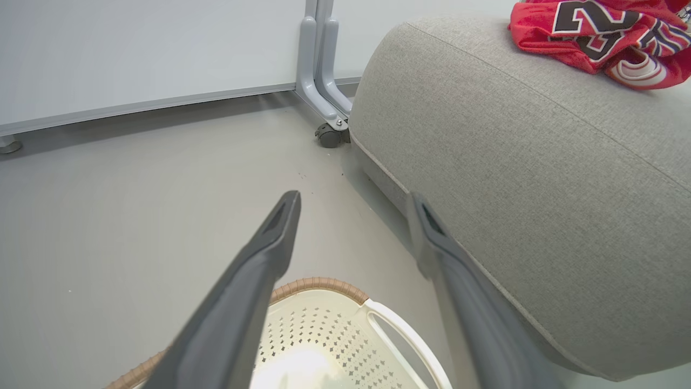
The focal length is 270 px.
How far does the camera sit from the caster @ 330,135? (in inches) Leave out the unit.
25.4
30 inches: is the seat @ 513,135 farther than that from the camera? Return a boolean.
false
